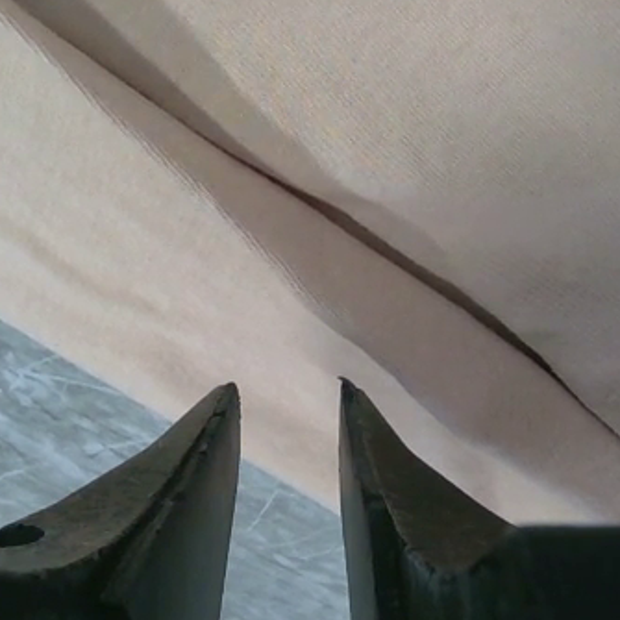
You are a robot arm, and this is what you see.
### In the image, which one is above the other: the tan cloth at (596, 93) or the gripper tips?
The tan cloth at (596, 93).

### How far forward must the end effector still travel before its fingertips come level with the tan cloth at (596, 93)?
1.0 inches.

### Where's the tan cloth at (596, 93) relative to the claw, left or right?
Right.

